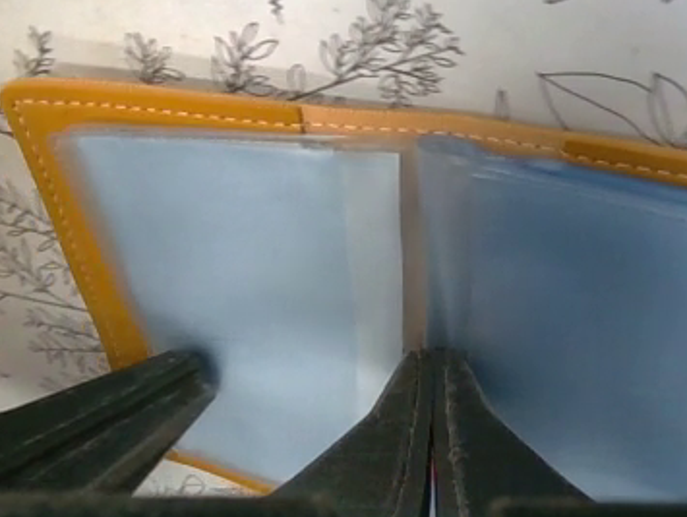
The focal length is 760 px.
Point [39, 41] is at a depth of 15.4 cm.
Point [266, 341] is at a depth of 16.7 cm.
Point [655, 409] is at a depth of 13.3 cm.
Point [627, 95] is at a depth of 11.2 cm.
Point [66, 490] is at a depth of 14.5 cm.
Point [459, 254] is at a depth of 13.6 cm.
